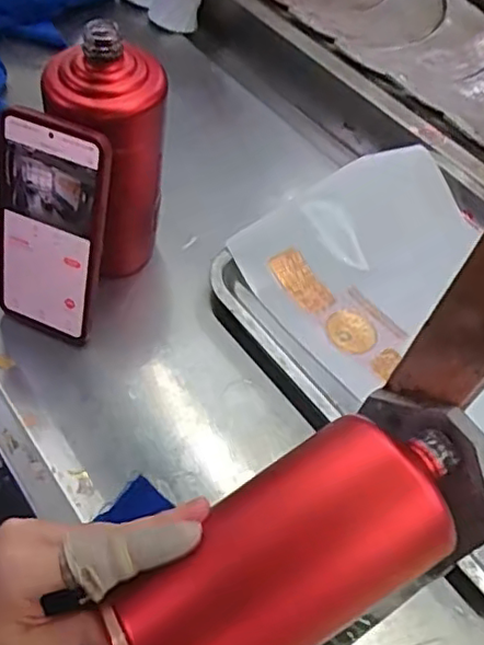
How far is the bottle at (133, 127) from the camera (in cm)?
47.9
